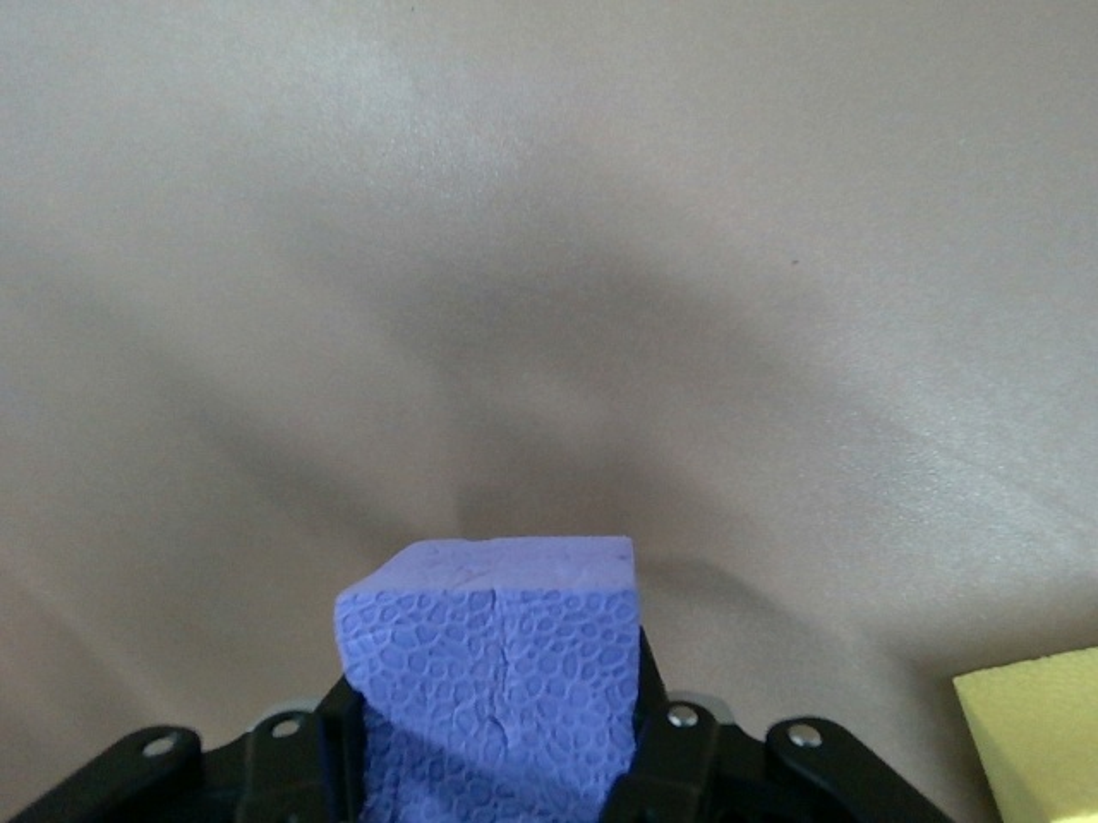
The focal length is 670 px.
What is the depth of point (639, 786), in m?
0.09
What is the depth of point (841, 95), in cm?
18.6
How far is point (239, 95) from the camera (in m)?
0.24
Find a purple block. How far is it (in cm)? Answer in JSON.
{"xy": [489, 652], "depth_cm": 11.7}
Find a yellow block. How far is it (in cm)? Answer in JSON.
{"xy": [1031, 712], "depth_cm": 16.3}
